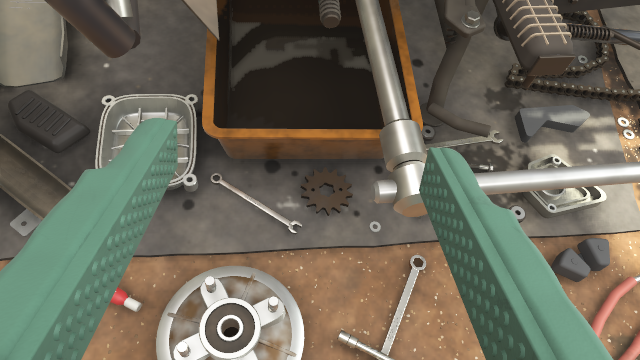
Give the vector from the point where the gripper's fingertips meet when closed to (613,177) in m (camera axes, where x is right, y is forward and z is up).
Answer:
(0.167, 0.112, -0.006)

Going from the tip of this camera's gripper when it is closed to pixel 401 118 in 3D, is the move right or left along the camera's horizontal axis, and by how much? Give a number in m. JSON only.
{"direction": "right", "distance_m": 0.050}

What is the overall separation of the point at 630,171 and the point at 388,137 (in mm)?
136

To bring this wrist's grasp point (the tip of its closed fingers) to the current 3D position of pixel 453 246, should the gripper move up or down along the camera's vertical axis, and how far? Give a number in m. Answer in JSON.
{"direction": "down", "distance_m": 0.025}

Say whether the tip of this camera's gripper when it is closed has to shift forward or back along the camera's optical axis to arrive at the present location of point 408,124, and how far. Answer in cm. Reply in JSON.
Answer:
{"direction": "forward", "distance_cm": 10.5}

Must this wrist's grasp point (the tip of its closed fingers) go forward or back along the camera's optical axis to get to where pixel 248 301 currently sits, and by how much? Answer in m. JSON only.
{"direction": "forward", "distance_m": 0.343}

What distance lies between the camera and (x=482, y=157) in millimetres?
674

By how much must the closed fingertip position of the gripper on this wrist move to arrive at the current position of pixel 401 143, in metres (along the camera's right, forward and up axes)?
(0.048, 0.099, 0.012)

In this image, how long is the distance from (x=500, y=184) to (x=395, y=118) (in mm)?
66

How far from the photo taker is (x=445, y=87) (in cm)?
65.5

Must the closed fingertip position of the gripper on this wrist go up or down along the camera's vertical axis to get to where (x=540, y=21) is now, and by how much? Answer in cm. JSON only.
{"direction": "up", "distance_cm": 11.0}

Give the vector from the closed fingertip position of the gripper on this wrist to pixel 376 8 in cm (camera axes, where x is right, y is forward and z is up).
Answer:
(4.1, 15.0, 9.9)

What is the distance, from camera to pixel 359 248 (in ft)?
1.961

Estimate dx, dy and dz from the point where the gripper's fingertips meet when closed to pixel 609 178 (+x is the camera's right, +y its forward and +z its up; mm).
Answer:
(164, 112, -7)

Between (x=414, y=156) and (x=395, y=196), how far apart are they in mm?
24

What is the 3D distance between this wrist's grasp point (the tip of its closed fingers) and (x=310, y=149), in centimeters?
44.1

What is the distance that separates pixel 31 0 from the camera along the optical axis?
2.362ft

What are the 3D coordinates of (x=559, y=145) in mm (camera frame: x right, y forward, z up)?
(328, 697, 47)

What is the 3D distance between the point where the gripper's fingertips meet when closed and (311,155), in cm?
45.9

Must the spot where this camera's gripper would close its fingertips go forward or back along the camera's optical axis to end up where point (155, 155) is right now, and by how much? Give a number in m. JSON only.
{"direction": "back", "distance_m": 0.030}
